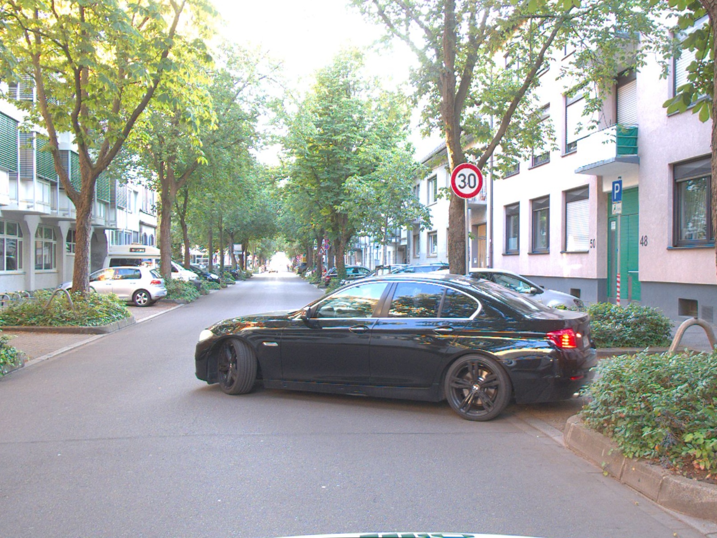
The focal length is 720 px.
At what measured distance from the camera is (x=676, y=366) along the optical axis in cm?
562

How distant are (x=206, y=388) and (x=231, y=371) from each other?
601mm

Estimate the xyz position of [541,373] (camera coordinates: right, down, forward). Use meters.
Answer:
(1.83, 0.99, 7.18)

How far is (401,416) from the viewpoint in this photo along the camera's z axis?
7.53 m

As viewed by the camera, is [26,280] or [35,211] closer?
[35,211]

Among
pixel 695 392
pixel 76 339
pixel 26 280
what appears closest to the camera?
pixel 695 392

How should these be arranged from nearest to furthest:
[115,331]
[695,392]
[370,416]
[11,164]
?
1. [695,392]
2. [370,416]
3. [115,331]
4. [11,164]

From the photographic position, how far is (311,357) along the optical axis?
8160 millimetres

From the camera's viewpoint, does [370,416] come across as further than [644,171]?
No

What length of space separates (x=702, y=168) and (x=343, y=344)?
1143cm

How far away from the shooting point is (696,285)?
16.0m

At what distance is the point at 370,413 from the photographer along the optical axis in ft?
25.1

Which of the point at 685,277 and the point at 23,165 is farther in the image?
the point at 23,165

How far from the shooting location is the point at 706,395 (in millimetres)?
5330

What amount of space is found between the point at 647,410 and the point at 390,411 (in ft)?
8.91

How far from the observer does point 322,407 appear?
7.94m

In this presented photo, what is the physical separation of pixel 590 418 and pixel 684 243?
38.7 feet

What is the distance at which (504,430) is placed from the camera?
7015mm

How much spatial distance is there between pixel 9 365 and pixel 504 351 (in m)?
7.33

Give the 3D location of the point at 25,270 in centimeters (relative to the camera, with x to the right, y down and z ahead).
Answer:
(-1429, 7, 3153)

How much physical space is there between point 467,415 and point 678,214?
463 inches

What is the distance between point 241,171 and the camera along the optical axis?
3685 centimetres

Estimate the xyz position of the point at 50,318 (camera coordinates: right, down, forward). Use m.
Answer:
(-7.19, 1.11, 17.16)
